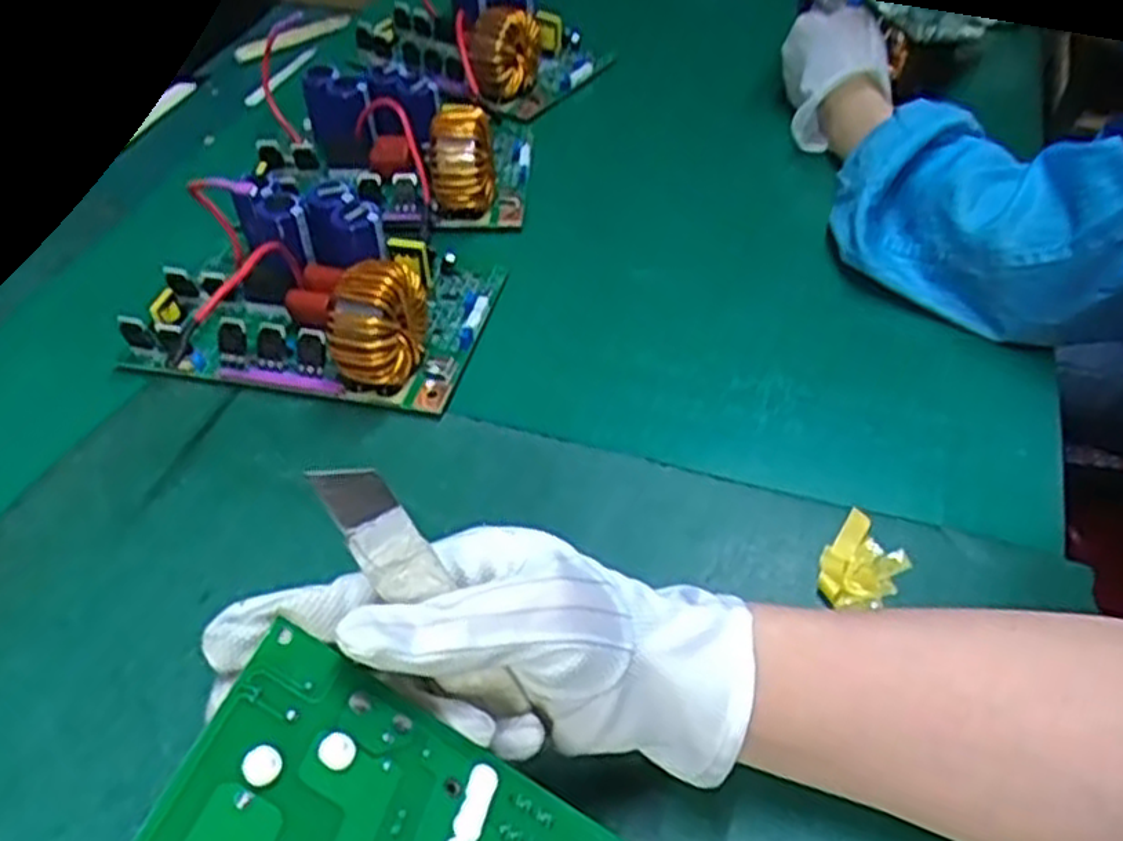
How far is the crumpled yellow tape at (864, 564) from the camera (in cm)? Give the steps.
Edges: (871, 519), (819, 593)
Real size ≈ 4.1 cm
Size in the image = √((871 - 819)² + (593 - 519)²) = 90 px
Focal length ≈ 940 px
Depth = focal length · real size / size in the image = 940 · 4.1 / 90 = 42.8 cm
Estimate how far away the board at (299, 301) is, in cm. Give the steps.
Edges: (163, 269), (487, 318)
Real size ≈ 18.8 cm
Size in the image = √((487 - 163)² + (318 - 269)²) = 328 px
Depth = focal length · real size / size in the image = 940 · 18.8 / 328 = 53.9 cm
